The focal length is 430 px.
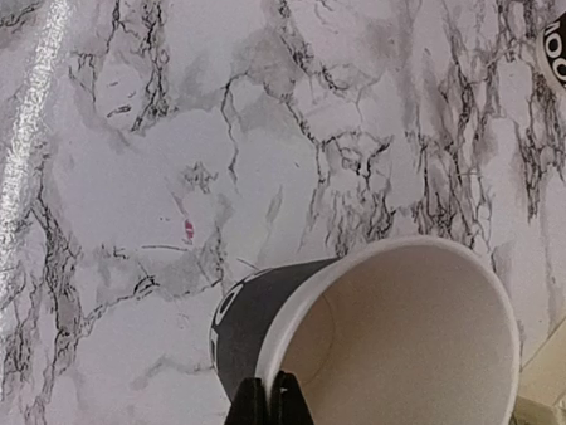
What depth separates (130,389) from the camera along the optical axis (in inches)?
7.89

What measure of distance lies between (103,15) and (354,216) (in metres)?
0.178

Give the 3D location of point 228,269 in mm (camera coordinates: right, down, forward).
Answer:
(-28, 29, 219)

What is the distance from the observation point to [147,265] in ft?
0.678

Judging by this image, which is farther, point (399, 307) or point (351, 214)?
point (351, 214)

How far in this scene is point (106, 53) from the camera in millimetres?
203

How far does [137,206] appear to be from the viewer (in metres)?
0.206

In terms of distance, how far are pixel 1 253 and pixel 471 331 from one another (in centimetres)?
20.7

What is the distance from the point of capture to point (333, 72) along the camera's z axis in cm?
24.2

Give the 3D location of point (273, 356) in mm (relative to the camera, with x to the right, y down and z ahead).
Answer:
(-2, 31, 89)

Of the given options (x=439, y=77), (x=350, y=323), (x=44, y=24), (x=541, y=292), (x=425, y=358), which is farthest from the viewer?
(x=541, y=292)

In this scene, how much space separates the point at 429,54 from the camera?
10.42 inches

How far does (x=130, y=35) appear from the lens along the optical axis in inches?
8.16

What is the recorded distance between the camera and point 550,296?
29.2cm

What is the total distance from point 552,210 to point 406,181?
0.145 meters

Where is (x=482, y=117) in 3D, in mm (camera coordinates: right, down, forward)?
(139, -64, 276)

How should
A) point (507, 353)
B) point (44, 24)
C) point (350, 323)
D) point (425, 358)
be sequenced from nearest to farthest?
point (507, 353) < point (425, 358) < point (350, 323) < point (44, 24)

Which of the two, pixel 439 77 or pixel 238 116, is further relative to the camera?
pixel 439 77

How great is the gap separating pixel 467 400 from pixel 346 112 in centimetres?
16.9

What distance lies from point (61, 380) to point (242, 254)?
4.56 inches

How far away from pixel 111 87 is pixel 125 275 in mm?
96

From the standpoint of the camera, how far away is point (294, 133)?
0.233 m

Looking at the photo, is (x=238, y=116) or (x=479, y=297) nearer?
(x=479, y=297)
